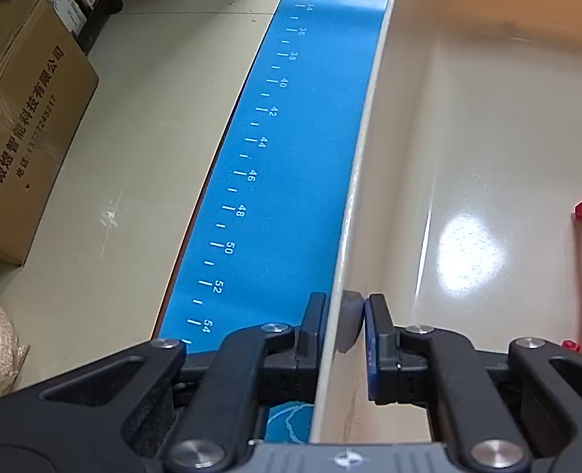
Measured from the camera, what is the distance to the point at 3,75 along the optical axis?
63.5 centimetres

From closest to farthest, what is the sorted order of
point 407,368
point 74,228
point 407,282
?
1. point 407,368
2. point 407,282
3. point 74,228

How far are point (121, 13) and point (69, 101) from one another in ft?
0.864

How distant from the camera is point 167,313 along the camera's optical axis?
234 millimetres

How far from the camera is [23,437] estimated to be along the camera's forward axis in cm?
5.9

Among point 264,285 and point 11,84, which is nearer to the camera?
point 264,285

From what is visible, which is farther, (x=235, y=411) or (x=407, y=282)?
(x=407, y=282)

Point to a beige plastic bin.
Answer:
[397,26]

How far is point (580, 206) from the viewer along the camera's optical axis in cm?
21.3

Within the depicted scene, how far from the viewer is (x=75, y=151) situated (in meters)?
0.818

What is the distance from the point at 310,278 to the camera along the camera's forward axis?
23.1 cm

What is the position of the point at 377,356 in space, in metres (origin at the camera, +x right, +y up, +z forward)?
(0.018, -0.026, 0.105)

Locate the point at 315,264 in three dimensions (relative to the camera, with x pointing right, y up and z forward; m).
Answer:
(0.011, -0.013, 0.233)

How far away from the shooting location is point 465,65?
0.255 m

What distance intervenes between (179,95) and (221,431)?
2.725 ft

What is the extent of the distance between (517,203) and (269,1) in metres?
0.806

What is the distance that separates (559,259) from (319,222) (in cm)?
11.5

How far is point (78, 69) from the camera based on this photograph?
797mm
